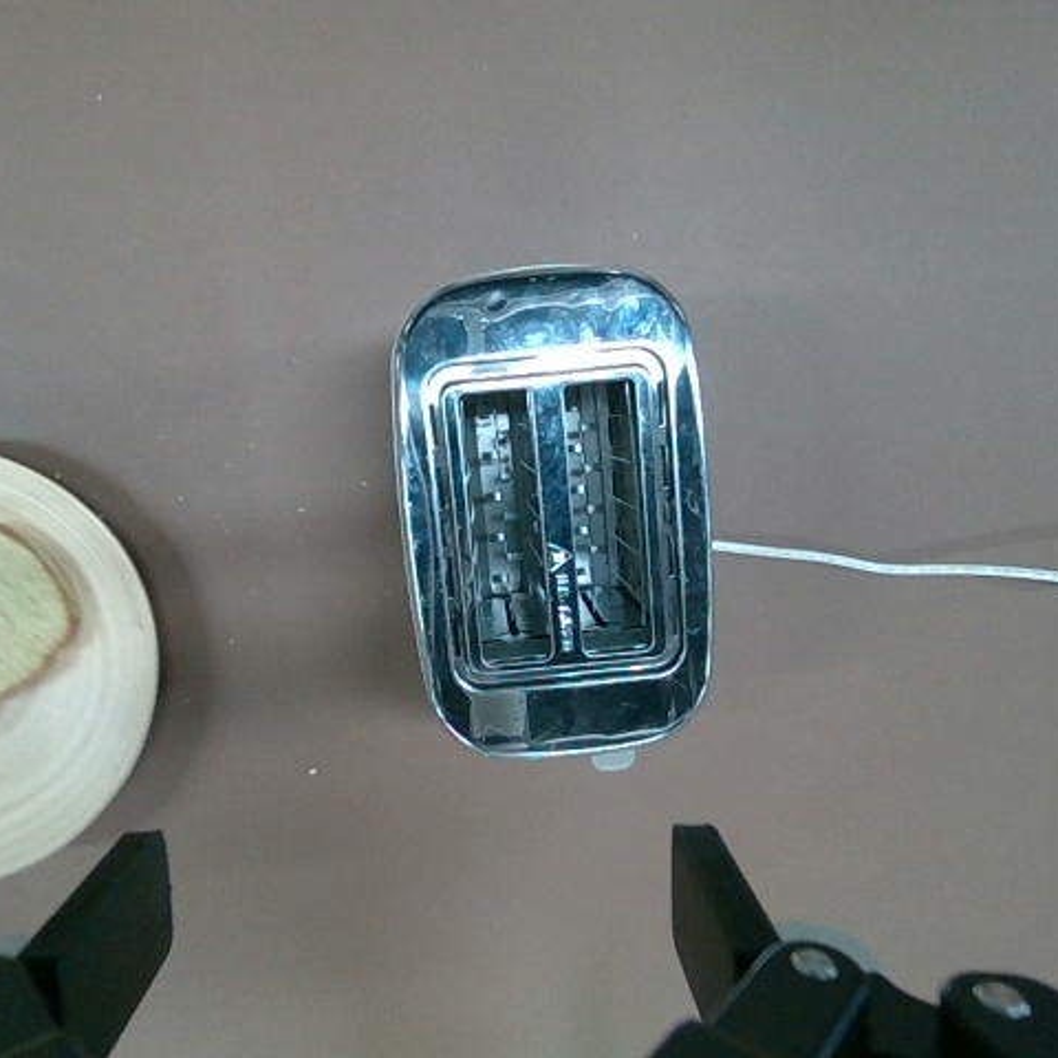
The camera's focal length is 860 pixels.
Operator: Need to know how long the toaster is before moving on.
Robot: In the real world, the longest dimension of the toaster is about 242 mm.
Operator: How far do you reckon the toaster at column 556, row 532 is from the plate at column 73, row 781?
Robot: The toaster and the plate sit about 419 mm from each other.
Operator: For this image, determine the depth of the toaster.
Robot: The photo places the toaster at a depth of 425 mm.
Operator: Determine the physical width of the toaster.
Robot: The physical width of the toaster comes out to 153 mm.
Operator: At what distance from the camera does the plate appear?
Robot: The camera depth at the plate is 610 mm.
